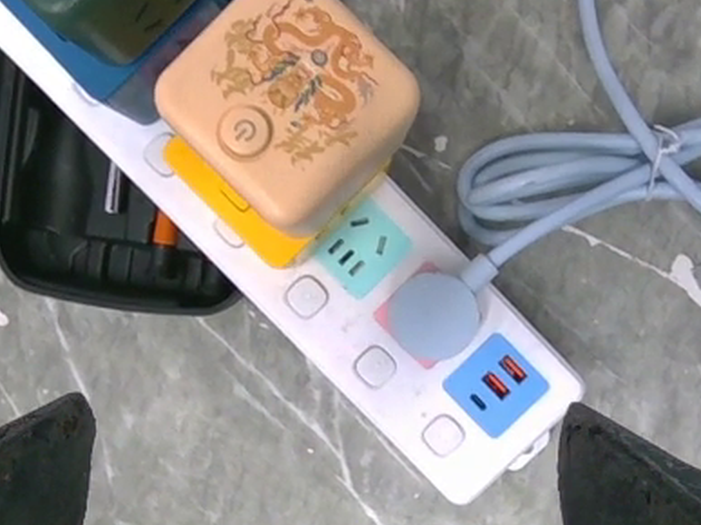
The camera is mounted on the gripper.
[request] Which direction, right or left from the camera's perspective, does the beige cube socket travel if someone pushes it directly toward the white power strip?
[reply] right
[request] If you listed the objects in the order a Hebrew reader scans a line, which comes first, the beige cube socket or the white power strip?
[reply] the white power strip
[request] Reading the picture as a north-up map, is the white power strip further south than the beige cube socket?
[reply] yes
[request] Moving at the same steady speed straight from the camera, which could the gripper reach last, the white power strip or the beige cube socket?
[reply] the white power strip
